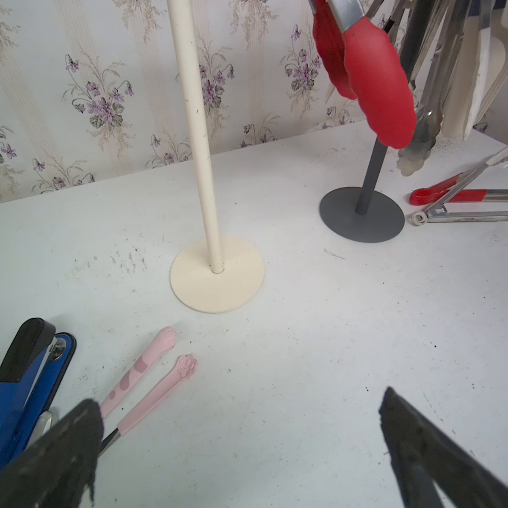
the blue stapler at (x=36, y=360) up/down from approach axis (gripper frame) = Down by 0.145 meters.
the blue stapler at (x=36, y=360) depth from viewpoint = 0.301 meters.
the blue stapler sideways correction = Left by 0.217 meters.
